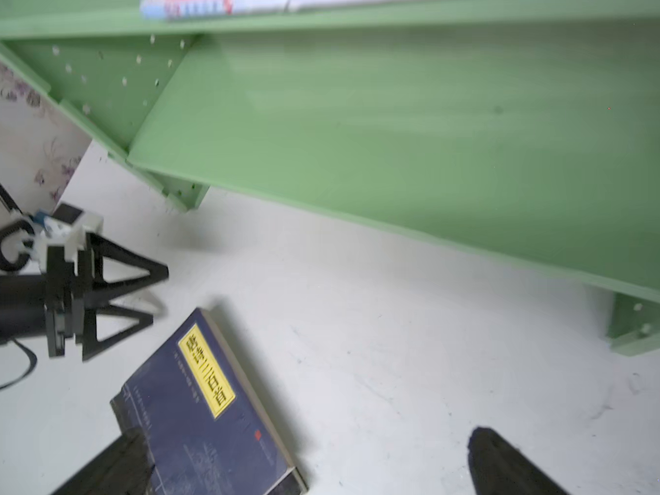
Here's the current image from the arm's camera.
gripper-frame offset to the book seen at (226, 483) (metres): left: 0.073, down: 0.226, forward: 0.124
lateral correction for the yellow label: left
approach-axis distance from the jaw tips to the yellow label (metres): 0.203
